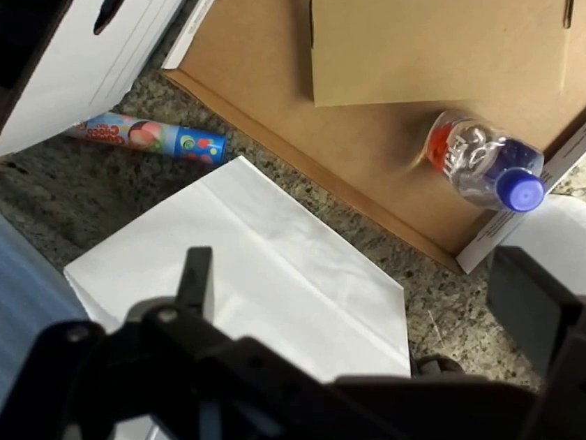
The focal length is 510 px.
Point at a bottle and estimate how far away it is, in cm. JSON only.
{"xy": [487, 163], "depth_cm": 42.8}
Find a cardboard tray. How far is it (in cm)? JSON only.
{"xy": [239, 56], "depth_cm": 53.9}
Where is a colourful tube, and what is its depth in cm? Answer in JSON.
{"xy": [134, 133], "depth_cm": 54.8}
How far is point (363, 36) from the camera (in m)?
0.492
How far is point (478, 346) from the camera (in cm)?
65.8
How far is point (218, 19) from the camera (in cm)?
52.8
